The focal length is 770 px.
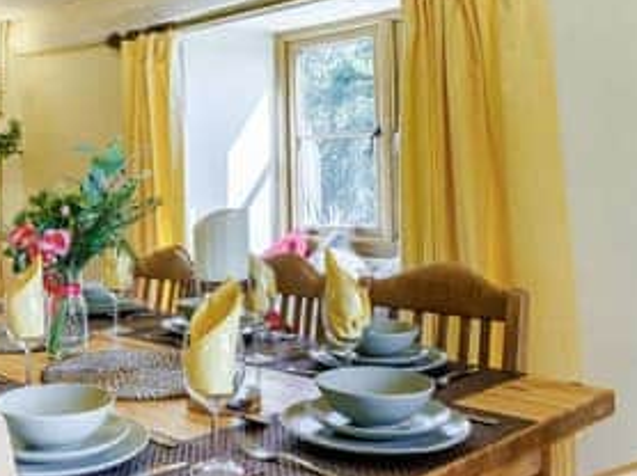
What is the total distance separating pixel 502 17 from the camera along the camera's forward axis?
2.40 m

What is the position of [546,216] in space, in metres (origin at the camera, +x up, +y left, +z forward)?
(0.06, -0.65, 2.33)

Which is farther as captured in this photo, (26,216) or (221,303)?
(26,216)

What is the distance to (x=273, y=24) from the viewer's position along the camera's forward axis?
358 centimetres

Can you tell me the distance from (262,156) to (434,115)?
1.41 meters

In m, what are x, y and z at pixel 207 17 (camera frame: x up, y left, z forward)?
(0.96, 0.49, 3.28)

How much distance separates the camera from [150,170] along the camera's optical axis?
340 cm

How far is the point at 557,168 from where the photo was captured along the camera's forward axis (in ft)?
7.63

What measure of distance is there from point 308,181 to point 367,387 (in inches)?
97.5

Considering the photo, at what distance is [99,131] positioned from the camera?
382 cm

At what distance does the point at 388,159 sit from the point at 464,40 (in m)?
1.01

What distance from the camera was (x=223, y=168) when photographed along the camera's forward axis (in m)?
3.67

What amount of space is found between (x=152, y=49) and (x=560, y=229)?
6.58 feet

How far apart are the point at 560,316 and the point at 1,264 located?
2.64 metres

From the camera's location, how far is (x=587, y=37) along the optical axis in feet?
7.77

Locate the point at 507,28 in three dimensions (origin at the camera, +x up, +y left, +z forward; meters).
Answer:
(0.63, -0.55, 2.38)

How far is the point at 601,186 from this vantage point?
2.36 m

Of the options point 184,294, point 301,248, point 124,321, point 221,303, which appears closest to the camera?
point 221,303

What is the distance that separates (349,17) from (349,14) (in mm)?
42

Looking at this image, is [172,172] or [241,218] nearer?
[241,218]

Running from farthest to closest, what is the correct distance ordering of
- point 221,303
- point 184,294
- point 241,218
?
point 184,294 > point 241,218 > point 221,303

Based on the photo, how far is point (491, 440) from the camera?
3.95 ft

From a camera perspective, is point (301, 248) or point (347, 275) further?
point (301, 248)
